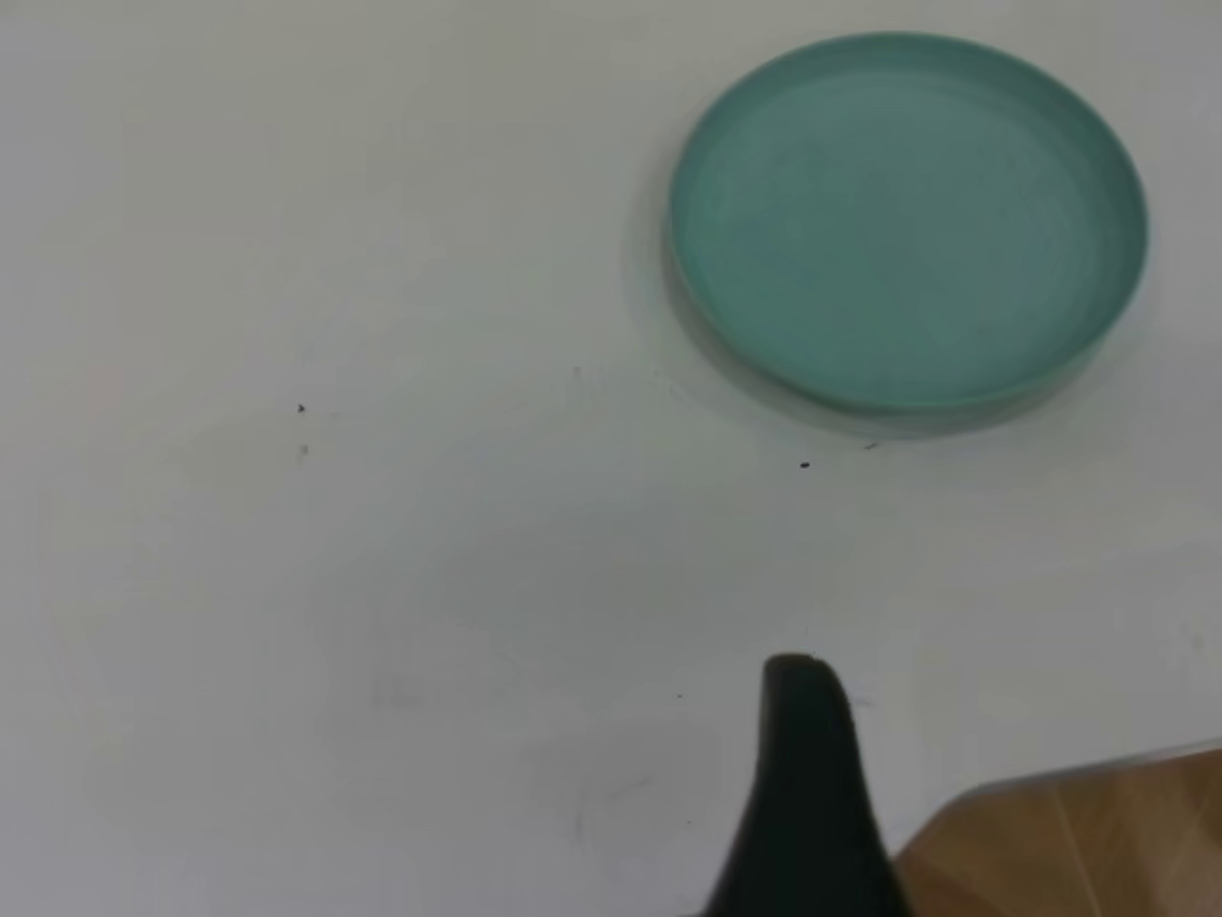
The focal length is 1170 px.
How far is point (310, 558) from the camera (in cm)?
46.1
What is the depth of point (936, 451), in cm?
46.7
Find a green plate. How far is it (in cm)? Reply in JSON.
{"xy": [909, 220], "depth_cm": 51.5}
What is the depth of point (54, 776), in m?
0.427
